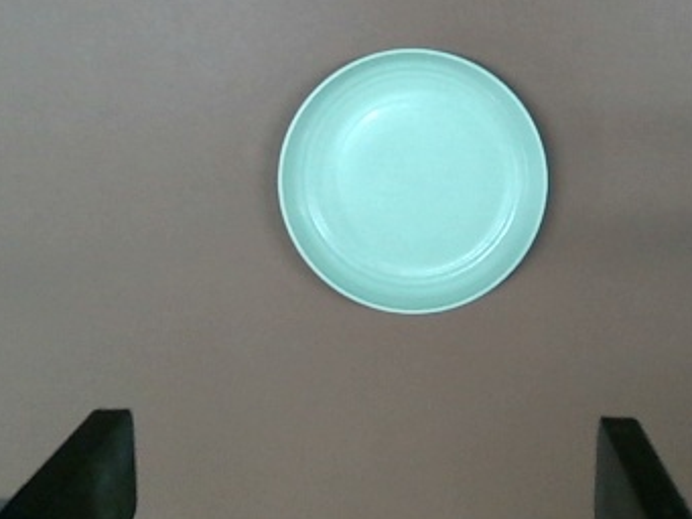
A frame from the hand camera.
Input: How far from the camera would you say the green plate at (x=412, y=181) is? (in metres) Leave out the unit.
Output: 0.607
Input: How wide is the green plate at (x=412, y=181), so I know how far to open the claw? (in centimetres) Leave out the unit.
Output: 20.3
